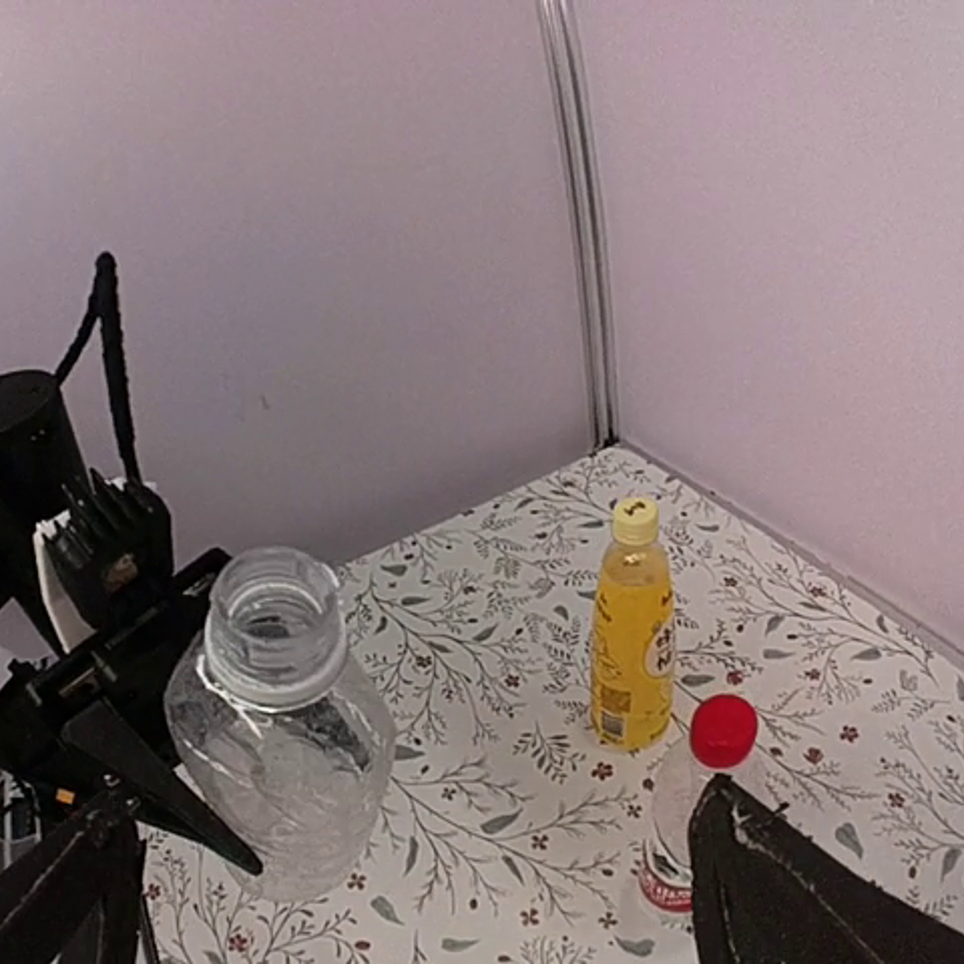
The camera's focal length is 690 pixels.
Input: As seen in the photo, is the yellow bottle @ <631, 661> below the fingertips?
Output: no
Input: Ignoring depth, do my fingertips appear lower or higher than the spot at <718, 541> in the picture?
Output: lower
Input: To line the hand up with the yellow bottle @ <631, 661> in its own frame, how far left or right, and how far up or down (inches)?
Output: right 6.3 in, down 8.7 in
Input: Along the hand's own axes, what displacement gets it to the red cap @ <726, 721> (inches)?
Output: right 5.6 in, down 5.0 in, forward 5.3 in
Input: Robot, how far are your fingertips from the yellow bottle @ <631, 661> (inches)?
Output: 15.7 in
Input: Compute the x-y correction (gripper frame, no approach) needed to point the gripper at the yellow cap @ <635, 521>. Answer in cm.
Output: right 14.5 cm, down 11.2 cm
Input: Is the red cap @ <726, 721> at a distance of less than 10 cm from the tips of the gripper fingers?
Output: no
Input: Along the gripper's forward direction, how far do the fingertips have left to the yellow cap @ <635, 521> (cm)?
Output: 29.8 cm
